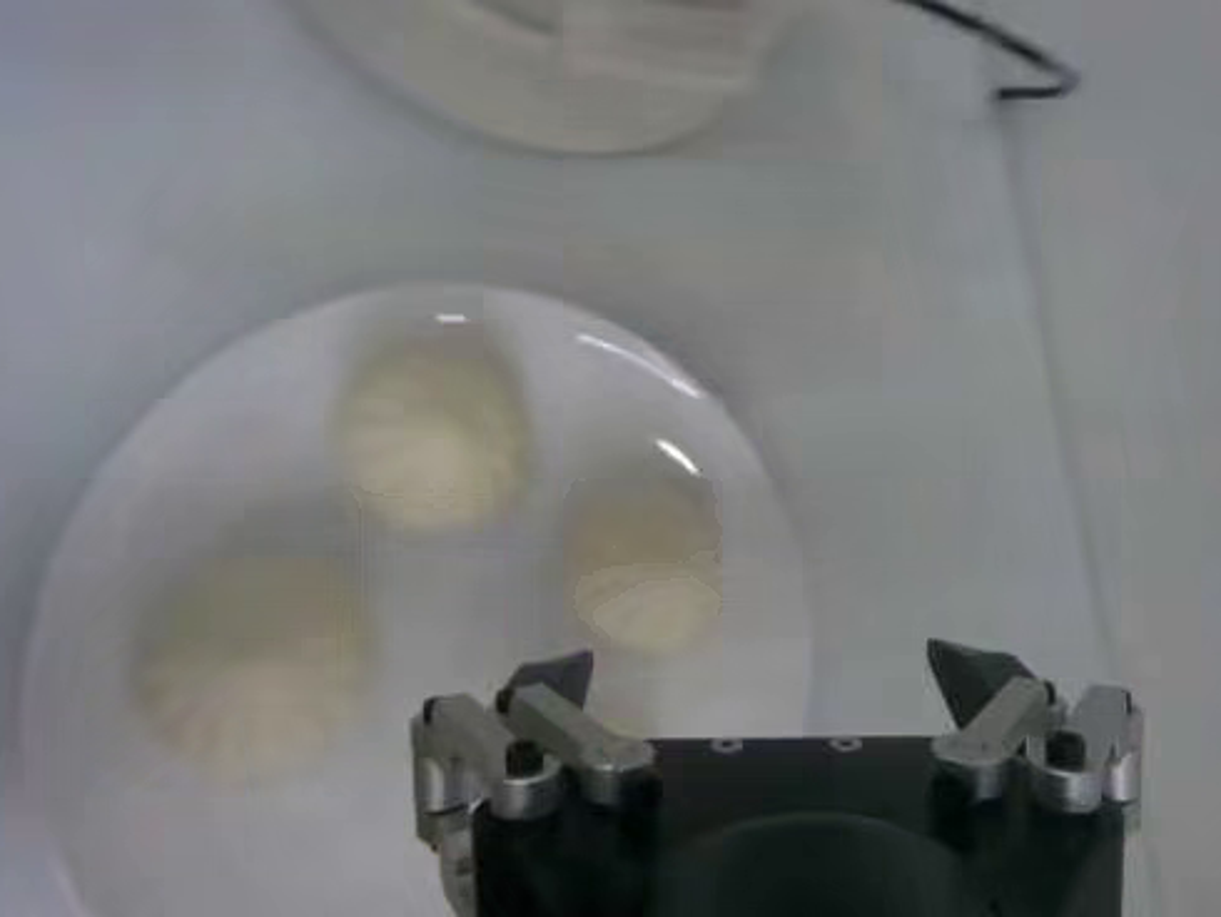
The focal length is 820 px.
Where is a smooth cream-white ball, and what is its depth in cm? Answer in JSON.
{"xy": [255, 654], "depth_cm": 31.5}
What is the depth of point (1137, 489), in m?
0.511
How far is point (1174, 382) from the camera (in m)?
0.487
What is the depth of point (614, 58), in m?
0.292
